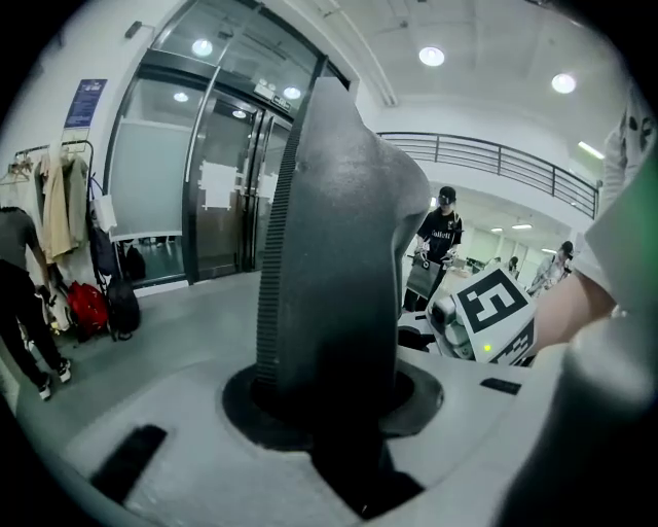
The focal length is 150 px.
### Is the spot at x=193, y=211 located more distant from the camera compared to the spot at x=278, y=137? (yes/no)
no

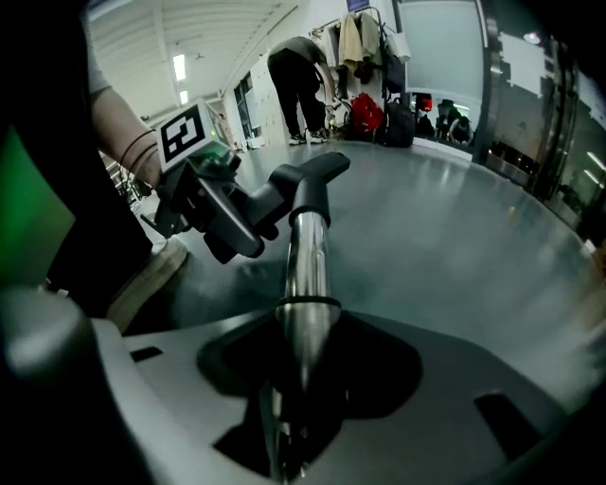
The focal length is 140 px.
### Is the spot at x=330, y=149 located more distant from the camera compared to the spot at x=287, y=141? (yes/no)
no

